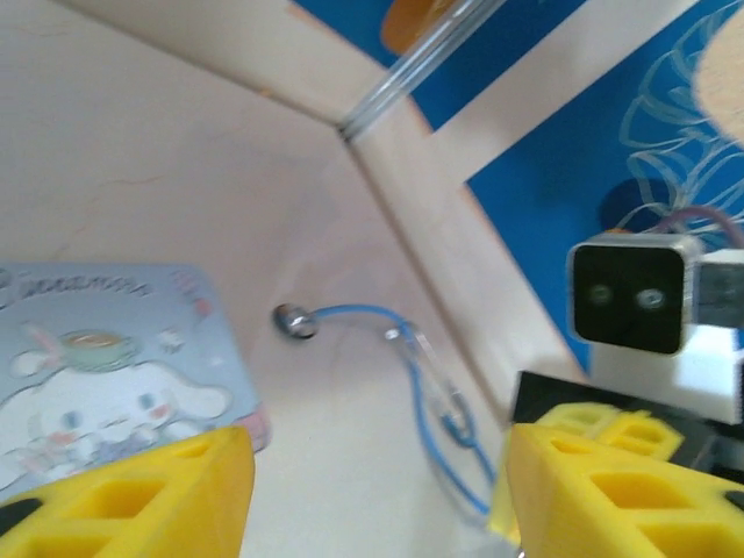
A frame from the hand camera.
lateral correction for the stethoscope: left
lateral correction for the pale blue cartoon box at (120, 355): left
fingertip plane to the pale blue cartoon box (centimeters): 12.2
gripper advance needed to reach the stethoscope (centimeters): 31.1
